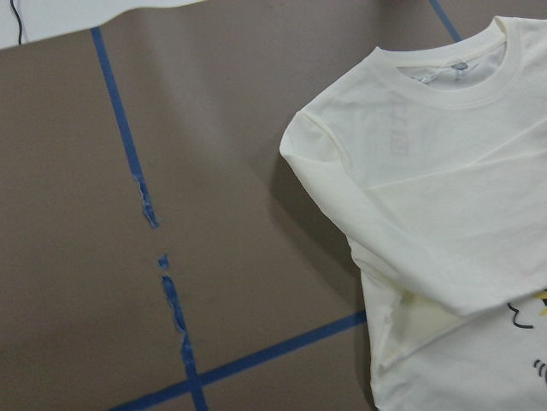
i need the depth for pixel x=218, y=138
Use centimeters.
Approx. 41.0 cm

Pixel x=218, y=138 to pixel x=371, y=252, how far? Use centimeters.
Approx. 19.0 cm

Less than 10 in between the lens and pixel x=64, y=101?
No

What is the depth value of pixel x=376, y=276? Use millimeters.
Approx. 357 mm

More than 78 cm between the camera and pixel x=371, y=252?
No

